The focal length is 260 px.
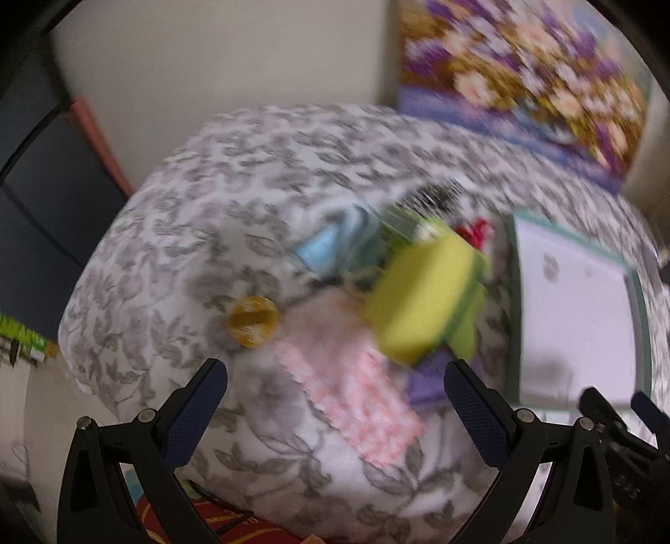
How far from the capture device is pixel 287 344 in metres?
0.236

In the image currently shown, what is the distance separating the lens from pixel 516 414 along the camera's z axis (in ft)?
0.207

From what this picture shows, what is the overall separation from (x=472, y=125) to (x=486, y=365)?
46.2 cm

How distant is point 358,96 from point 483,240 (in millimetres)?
465

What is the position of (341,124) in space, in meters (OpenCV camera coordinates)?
(0.015, -0.315, 0.424)

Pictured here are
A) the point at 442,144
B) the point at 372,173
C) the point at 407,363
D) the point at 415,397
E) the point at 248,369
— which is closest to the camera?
the point at 407,363

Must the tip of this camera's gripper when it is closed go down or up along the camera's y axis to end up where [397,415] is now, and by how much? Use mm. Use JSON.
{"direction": "down", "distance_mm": 65}

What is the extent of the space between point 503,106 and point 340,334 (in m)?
0.523

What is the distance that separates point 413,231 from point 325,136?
0.332 m

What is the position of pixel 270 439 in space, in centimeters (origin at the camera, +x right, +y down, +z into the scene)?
(-5.7, 13.7, 19.9)

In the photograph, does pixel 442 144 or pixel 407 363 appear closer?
pixel 407 363

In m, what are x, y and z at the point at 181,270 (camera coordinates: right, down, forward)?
(-0.202, -0.023, 0.296)

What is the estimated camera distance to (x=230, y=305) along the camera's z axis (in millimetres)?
265

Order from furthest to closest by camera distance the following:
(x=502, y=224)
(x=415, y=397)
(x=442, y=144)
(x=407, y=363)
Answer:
1. (x=442, y=144)
2. (x=502, y=224)
3. (x=415, y=397)
4. (x=407, y=363)

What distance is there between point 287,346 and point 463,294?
168 millimetres

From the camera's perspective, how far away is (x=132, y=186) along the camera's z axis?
1.037 metres

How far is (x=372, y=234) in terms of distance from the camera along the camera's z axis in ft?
0.807

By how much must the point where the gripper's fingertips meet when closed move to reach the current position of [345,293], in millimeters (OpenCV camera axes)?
(10, -29, 97)

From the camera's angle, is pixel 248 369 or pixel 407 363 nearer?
pixel 407 363

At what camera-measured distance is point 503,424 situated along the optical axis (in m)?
0.060

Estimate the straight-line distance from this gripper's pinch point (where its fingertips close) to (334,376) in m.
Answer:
0.082

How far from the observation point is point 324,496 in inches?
6.65

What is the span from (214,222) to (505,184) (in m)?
0.441

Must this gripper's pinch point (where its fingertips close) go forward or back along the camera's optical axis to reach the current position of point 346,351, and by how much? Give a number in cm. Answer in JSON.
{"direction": "forward", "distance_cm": 8.3}

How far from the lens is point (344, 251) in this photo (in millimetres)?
245

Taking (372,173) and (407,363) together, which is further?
(372,173)

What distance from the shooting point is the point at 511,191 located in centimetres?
31.2
